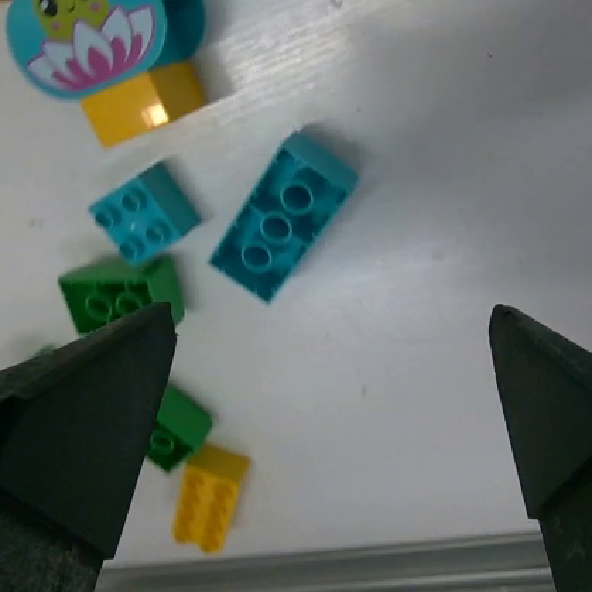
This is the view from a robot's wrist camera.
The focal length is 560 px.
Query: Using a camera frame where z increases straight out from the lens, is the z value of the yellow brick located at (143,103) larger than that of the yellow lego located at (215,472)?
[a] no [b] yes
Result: [a] no
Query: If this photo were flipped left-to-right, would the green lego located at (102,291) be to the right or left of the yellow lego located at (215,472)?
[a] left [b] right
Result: [b] right
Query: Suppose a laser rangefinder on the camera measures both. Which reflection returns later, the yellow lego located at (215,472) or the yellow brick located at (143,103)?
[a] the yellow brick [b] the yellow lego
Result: [b] the yellow lego
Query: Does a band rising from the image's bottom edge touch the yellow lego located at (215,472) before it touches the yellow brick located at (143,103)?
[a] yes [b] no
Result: [a] yes
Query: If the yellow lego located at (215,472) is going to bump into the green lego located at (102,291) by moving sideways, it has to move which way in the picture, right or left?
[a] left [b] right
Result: [a] left
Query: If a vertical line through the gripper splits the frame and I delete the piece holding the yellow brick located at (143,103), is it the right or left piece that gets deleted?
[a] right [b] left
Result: [b] left
